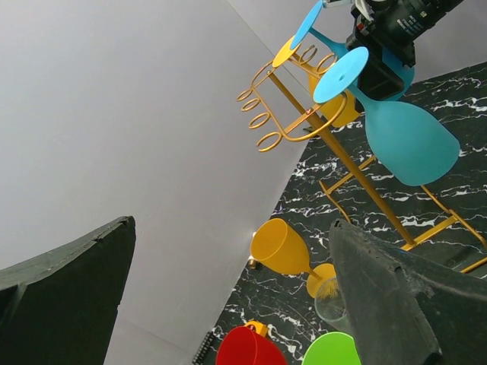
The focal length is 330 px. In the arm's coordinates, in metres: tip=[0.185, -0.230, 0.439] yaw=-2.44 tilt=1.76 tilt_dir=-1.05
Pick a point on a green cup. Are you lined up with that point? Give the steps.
Green cup: pixel (332, 349)
Where the gripper would land if lowered straight down: below the image
Gap right in the image: about -0.104 m
Gap up in the image: about 0.088 m
Image right, in the arm's axes = (cos(yaw), sin(yaw)) = (cos(-2.44), sin(-2.44)) = (-0.764, -0.645)
Image up, in the arm's axes = (-sin(yaw), cos(yaw)) = (0.645, -0.764)
Move = gap right * image right + gap up * image up = -0.104 * (-0.764, -0.645) + 0.088 * (0.645, -0.764) = (0.136, 0.000) m
Goal = tip + move = (0.185, -0.230) + (0.136, 0.000) = (0.321, -0.230) m
Distance to move = sqrt(0.136^2 + 0.000^2) = 0.136 m
Lined up (within 0.02 m)? 0.136 >= 0.02, so no
